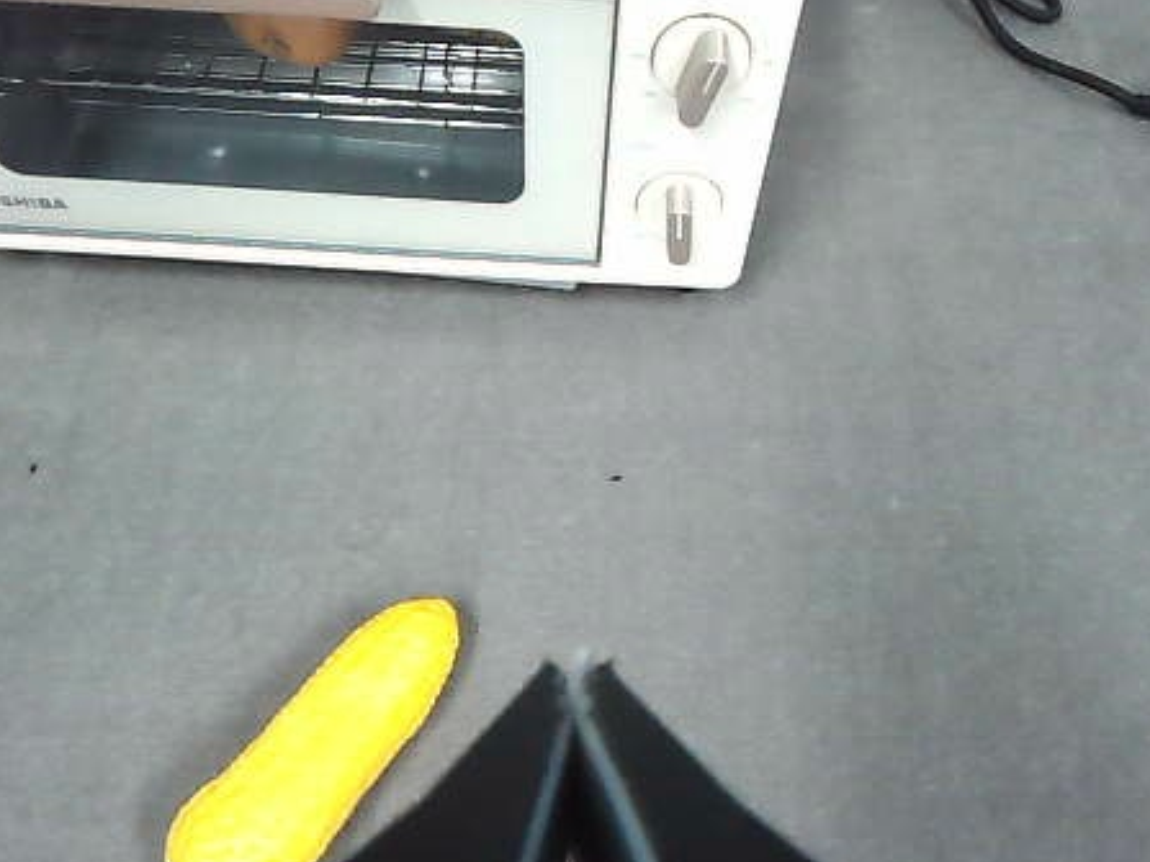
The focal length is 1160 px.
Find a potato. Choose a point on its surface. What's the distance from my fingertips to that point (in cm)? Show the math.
Where the fingertips would meet: pixel (582, 687), depth ~ 13.4 cm
Potato: pixel (281, 34), depth ~ 42.7 cm
Forward = object depth - fingertip depth = 42.7 - 13.4 = 29.3 cm
Right of the fingertips ~ -11.1 cm
Down from the fingertips ~ -18.4 cm
Straight-line distance = sqrt(forward**2 + right**2 + down**2) = sqrt(29.3**2 + (-11.1)**2 + (-18.4)**2) = 36.3 cm
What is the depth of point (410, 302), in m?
0.555
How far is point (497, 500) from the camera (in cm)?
49.8
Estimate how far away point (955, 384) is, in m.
0.546
